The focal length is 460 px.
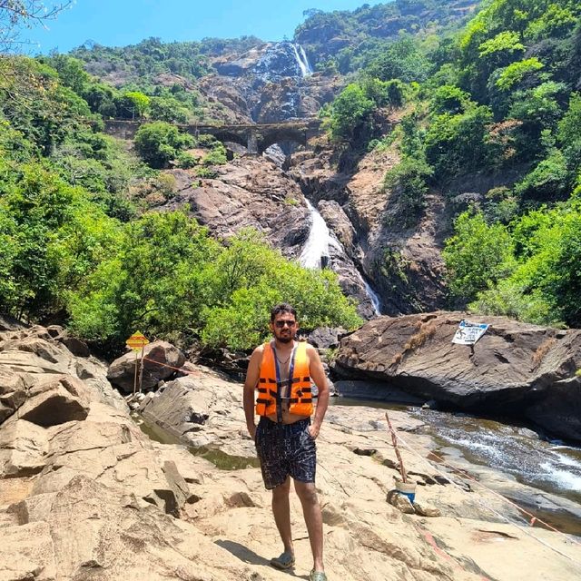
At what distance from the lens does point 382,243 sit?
36.5 m

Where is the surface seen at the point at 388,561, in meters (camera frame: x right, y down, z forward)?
(0.85, 2.36, 4.04)

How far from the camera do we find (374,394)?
62.3 feet

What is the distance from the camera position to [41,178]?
19172mm

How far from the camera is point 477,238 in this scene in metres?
28.5

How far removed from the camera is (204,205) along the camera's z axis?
39219 mm

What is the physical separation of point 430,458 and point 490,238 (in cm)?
2162

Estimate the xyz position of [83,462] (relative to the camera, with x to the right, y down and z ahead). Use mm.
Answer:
(-2111, 1759, 4746)

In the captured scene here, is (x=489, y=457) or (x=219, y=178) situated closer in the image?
(x=489, y=457)

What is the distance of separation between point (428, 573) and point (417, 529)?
1.25 m

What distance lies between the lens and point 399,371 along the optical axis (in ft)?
57.9

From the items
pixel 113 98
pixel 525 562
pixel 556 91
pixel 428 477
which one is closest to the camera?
pixel 525 562

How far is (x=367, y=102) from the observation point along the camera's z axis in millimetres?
48250

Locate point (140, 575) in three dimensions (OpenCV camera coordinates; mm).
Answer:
(-818, 1549, 2527)

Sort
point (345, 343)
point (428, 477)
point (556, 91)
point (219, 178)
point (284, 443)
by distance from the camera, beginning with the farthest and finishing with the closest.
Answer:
point (219, 178)
point (556, 91)
point (345, 343)
point (428, 477)
point (284, 443)

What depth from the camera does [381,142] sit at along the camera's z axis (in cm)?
4688

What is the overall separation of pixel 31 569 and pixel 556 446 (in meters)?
13.2

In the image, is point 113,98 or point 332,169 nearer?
point 332,169

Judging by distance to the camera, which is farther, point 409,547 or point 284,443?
point 409,547

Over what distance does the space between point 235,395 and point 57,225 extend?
12.1 metres

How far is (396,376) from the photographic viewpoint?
698 inches

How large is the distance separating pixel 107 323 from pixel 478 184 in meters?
30.2

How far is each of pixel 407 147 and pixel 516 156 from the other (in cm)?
1014
